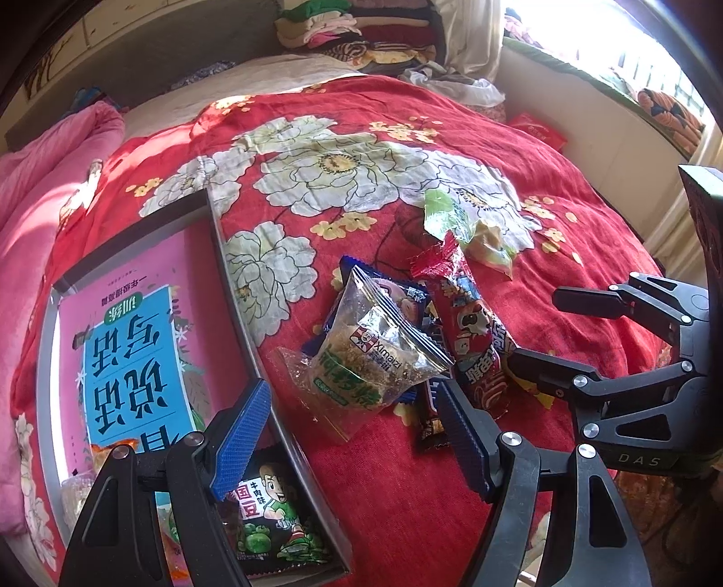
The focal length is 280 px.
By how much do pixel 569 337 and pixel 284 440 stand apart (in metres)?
0.197

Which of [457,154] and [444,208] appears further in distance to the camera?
[457,154]

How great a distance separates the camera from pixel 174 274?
0.648 ft

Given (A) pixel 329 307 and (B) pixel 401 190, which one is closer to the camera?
(A) pixel 329 307

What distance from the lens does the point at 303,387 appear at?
0.125 meters

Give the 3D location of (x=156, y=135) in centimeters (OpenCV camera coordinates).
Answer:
(-41.4, -36.2, 38.0)

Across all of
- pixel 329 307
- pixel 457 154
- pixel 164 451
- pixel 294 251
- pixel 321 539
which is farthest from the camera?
pixel 457 154

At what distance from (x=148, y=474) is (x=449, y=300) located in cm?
14.8

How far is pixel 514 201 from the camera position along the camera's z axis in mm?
246

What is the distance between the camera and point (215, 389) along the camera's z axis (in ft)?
0.502

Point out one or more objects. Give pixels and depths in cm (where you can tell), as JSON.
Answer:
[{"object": "windowsill", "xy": [610, 90]}, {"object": "green-pea pack", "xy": [271, 519], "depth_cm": 9.2}, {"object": "grey tray", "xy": [211, 301], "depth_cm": 18.4}, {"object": "clear Ximaizi pack", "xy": [371, 357]}]

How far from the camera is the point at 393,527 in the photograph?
11.4 cm

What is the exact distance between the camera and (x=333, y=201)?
0.231 metres

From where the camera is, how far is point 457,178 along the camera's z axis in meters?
0.237

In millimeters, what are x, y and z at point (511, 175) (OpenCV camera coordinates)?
(177, -152, 255)

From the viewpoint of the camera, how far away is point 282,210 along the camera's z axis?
0.232 m

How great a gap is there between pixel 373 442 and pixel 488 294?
0.425 ft

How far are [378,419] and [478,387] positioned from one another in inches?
2.37
